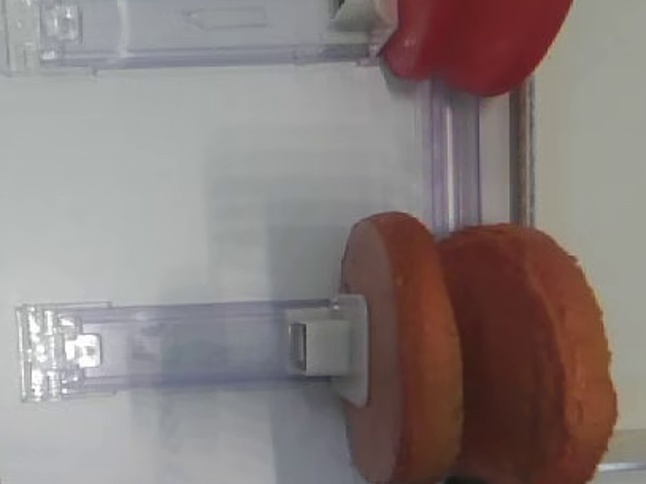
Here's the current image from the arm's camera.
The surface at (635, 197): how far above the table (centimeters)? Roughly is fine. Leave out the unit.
0

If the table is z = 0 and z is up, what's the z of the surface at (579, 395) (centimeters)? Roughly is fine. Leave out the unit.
10

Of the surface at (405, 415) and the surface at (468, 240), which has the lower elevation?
surface at (468, 240)

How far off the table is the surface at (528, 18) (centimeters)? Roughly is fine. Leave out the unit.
7

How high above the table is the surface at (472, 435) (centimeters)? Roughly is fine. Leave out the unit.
6

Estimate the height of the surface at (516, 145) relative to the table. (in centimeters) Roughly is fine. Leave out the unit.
0

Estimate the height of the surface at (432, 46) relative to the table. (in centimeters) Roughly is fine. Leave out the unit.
6

